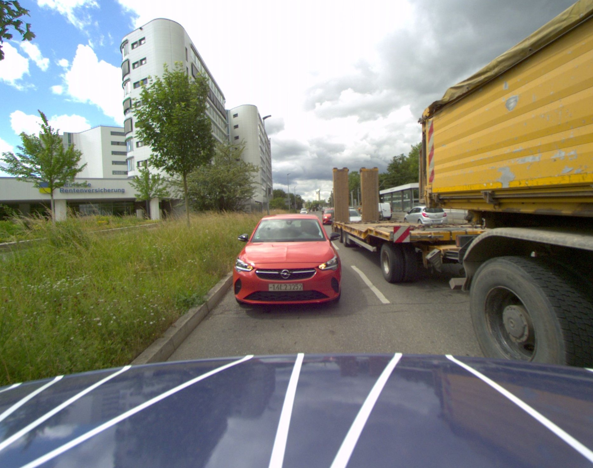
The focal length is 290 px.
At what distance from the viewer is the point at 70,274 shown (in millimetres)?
5435

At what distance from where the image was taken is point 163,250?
23.6 ft

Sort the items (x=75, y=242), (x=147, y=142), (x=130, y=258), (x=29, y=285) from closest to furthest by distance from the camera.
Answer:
(x=29, y=285) < (x=130, y=258) < (x=75, y=242) < (x=147, y=142)

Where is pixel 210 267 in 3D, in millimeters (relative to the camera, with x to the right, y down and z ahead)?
(-1956, 743, 6764)

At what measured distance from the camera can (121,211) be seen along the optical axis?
42386 mm

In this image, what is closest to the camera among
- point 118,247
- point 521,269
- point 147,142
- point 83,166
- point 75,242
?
point 521,269

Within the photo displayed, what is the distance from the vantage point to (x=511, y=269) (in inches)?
110

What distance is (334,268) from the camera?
14.7 feet

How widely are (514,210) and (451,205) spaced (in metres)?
0.95

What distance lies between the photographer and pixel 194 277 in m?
5.49

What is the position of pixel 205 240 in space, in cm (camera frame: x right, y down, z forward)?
(-247, 15, 797)

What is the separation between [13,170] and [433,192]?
66.0ft

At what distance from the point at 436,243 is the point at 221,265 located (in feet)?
15.9

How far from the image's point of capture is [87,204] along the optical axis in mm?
40215

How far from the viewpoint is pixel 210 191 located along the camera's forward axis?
1917 centimetres

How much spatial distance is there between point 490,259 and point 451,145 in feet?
3.79

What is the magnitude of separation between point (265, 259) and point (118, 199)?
4178cm

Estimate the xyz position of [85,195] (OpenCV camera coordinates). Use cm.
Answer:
(-2477, -467, 3425)

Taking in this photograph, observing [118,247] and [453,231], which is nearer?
[453,231]

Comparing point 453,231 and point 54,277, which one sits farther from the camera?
point 453,231

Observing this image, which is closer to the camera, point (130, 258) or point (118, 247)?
point (130, 258)

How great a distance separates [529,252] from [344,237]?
9.19 m

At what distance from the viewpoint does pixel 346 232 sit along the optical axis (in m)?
10.2
